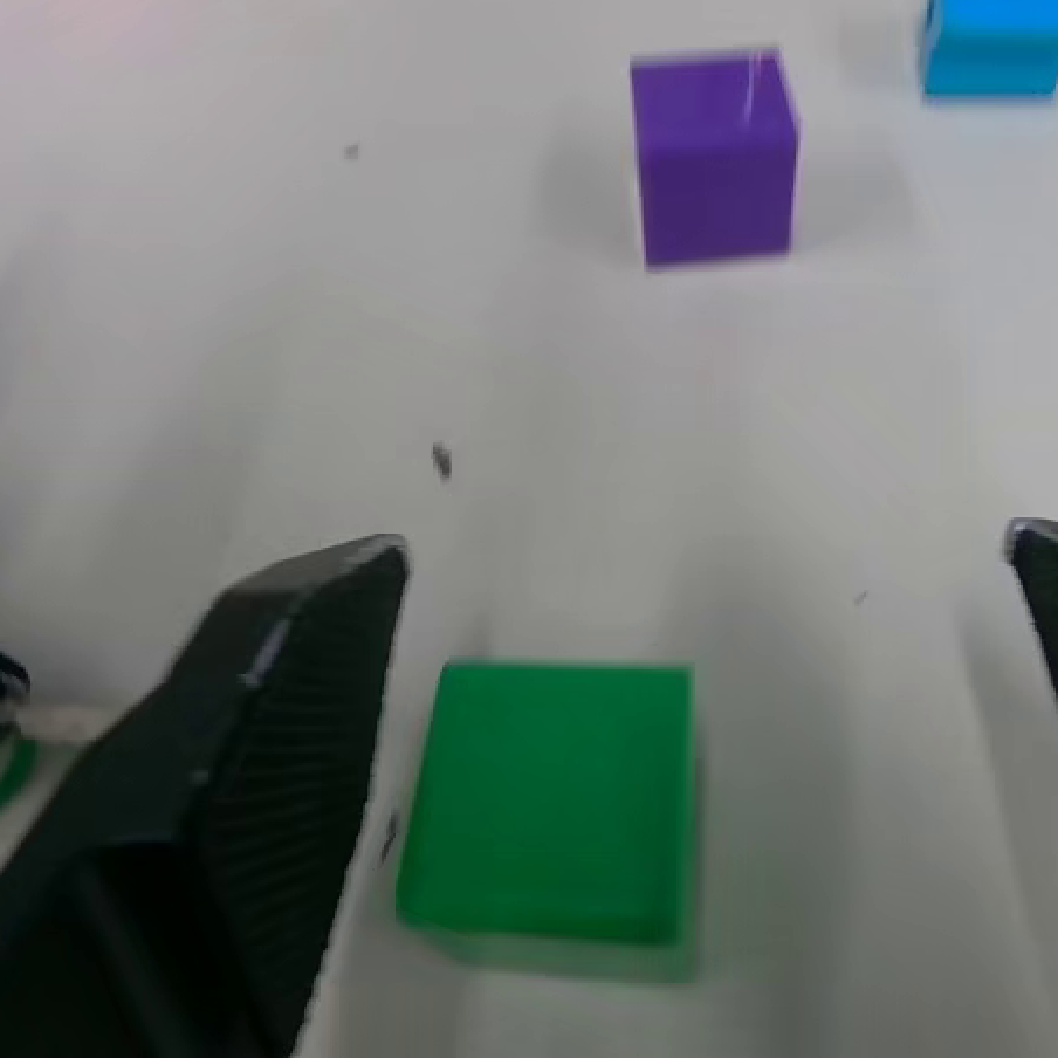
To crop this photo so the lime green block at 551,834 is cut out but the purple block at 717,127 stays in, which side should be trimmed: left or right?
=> Left.
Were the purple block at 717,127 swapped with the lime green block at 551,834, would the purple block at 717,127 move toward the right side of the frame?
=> No.
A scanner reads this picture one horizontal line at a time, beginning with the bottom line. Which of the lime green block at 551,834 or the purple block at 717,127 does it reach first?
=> The lime green block.
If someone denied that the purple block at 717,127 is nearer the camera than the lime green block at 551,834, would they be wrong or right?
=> Right.
